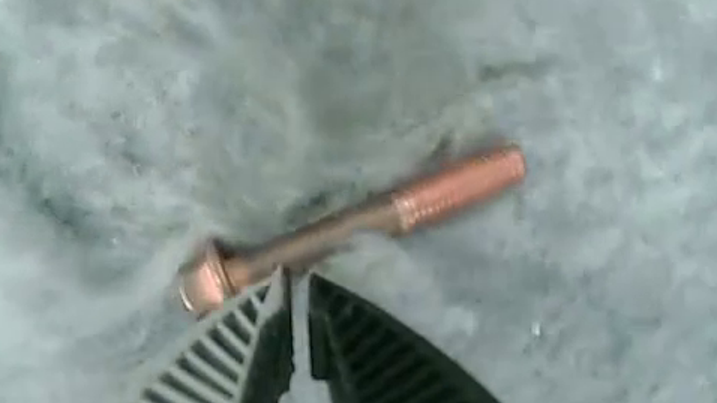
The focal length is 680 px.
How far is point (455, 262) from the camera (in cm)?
14.9
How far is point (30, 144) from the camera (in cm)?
14.2
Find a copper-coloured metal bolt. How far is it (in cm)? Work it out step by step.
Pixel: (351, 222)
Edge pixels: (178, 288), (522, 154)
Apparent size = sqrt((522 - 178)^2 + (288 - 154)^2) = 369 px
Physical size: about 7.9 cm
Distance = focal length * physical size / apparent size = 680 * 7.9 / 369 = 14.6 cm
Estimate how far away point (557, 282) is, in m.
0.150
